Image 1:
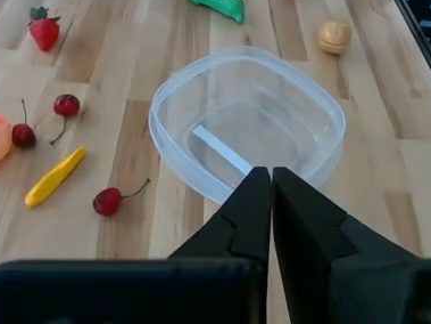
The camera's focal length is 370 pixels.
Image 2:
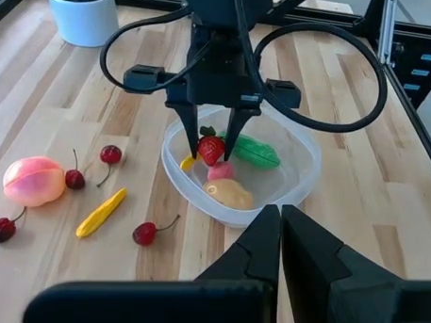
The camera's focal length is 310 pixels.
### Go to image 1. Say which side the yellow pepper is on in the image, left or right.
left

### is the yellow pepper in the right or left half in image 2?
left

